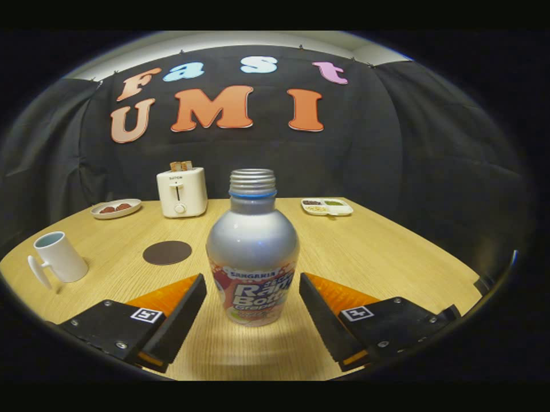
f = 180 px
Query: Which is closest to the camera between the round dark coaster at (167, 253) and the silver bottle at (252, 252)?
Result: The silver bottle is the nearer one.
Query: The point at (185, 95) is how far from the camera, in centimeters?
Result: It's 66.8 cm away.
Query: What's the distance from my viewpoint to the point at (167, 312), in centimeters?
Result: The depth is 7.4 cm.
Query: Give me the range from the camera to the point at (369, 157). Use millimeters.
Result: Its depth is about 867 mm.
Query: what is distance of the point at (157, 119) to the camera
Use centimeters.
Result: That's 68.8 cm.
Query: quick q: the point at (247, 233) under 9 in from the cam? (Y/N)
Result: Y
